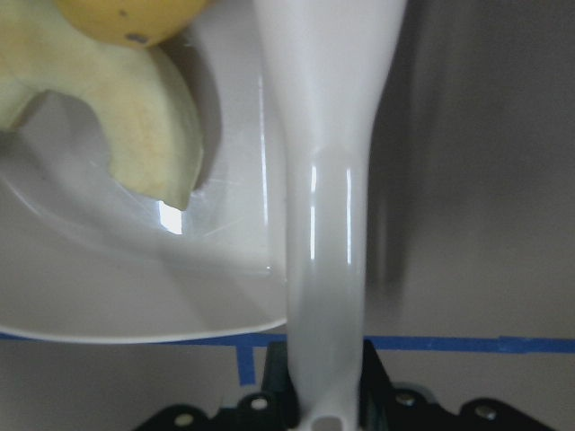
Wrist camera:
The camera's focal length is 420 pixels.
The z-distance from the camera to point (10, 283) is 18.9 centimeters.
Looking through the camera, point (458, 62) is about 16.1 centimeters away.
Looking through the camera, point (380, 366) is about 13.5 centimeters away.
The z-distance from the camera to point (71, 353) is 24.5 centimeters.
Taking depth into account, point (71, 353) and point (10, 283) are 7.6 centimeters apart.
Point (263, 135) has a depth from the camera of 17.5 centimeters.
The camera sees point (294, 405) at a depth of 12.7 centimeters.
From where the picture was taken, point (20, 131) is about 18.3 centimeters away.
